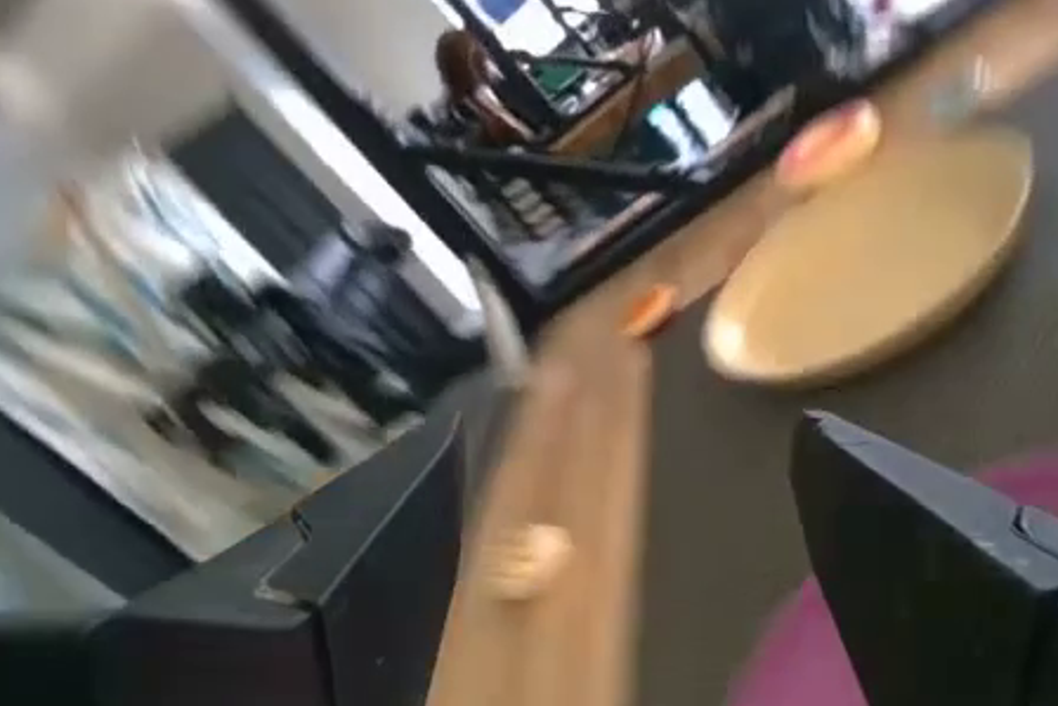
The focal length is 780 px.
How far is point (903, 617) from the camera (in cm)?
8.0
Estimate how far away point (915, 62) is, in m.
0.648
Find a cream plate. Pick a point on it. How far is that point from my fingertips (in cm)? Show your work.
Where the fingertips would meet: pixel (646, 458), depth ≈ 10.9 cm
Cream plate: pixel (884, 253), depth ≈ 44.3 cm
Forward = object depth − fingertip depth = 44.3 − 10.9 = 33.4 cm
Right of the fingertips ≈ 16.9 cm
Down from the fingertips ≈ -6.1 cm
Straight-line distance = √(forward² + right² + down²) = √(33.4² + 16.9² + (-6.1)²) = 37.9 cm
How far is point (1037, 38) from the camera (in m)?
0.525
